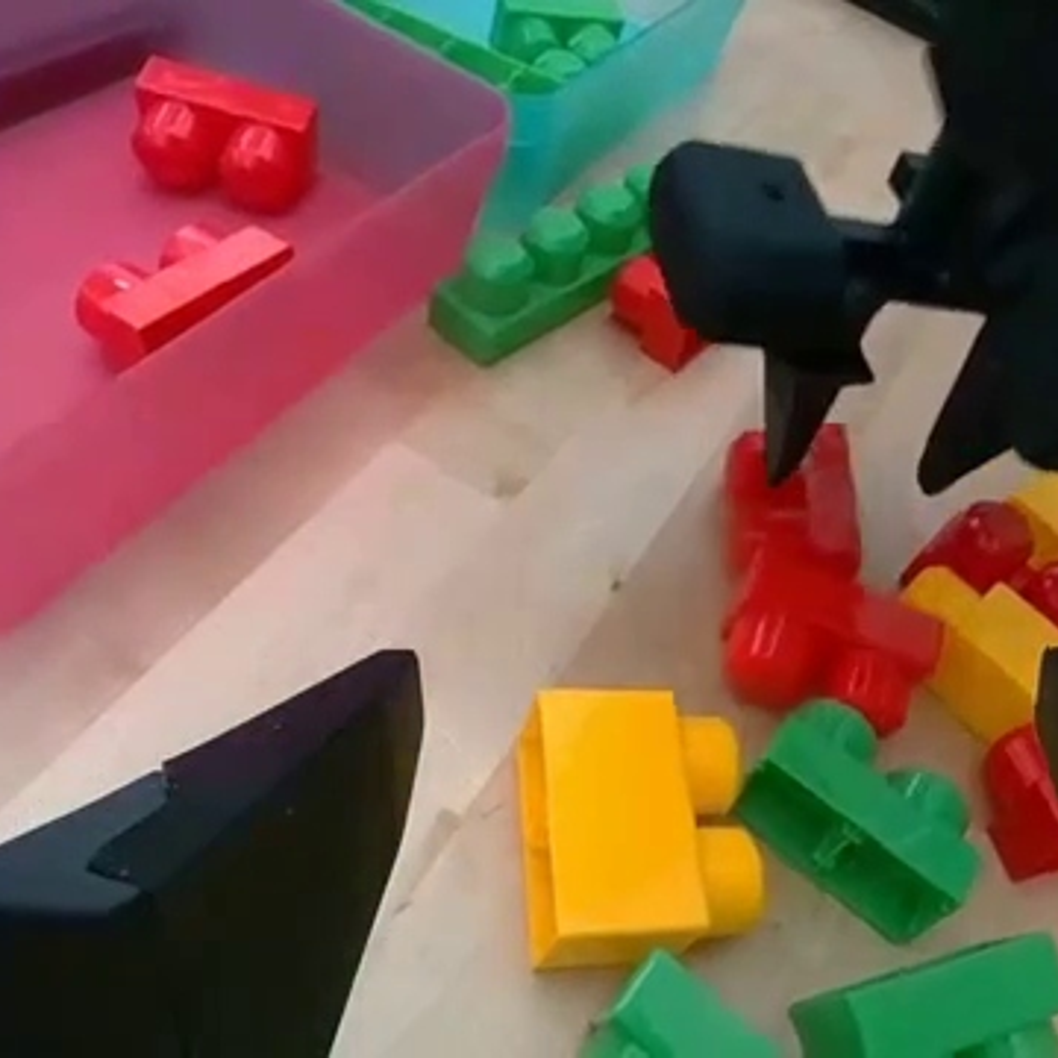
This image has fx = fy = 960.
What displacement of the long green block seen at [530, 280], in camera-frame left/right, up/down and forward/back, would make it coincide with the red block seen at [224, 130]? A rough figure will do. 12 centimeters to the left, 6 centimeters up, 1 centimeter forward
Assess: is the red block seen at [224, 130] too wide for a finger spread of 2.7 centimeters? Yes
